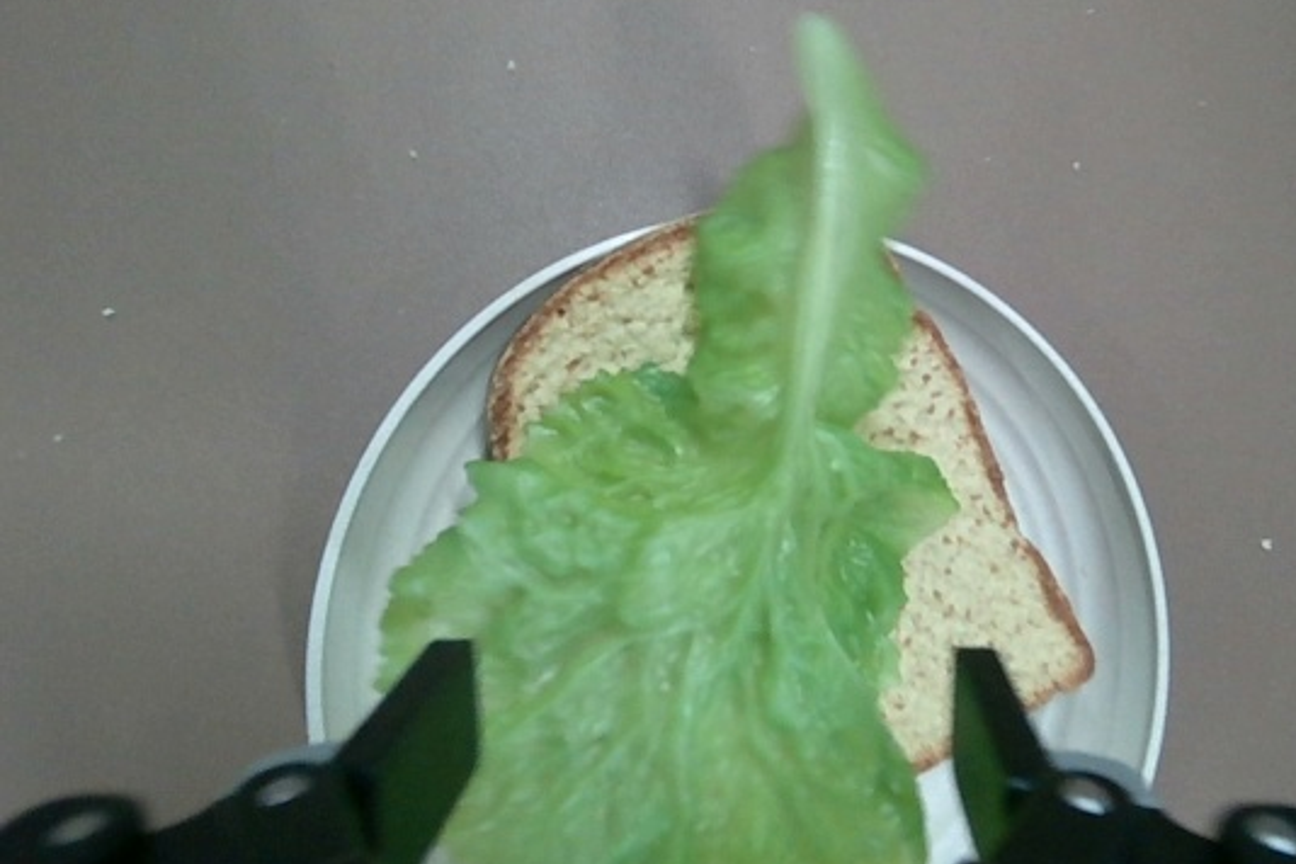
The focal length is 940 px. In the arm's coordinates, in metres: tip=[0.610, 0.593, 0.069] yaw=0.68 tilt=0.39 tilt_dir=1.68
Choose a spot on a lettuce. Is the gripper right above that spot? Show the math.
Lettuce: pixel (675, 593)
Spot straight below the gripper: (703, 663)
Offset right in the image ≈ -0.005 m
Offset up in the image ≈ 0.014 m
Image right, in the arm's axes = (cos(yaw), sin(yaw)) = (cos(0.68), sin(0.68)) = (0.778, 0.629)
Image up, in the arm's axes = (-sin(yaw), cos(yaw)) = (-0.629, 0.778)
Move = offset right × image right + offset up × image up = -0.005 × (0.778, 0.629) + 0.014 × (-0.629, 0.778) = (-0.013, 0.008) m
Goal = tip + move = (0.610, 0.593) + (-0.013, 0.008) = (0.597, 0.601) m
Length of the move = √((-0.013)² + 0.008²) = 0.015 m
Lined up (within 0.02 m)? 0.015 < 0.02, so yes
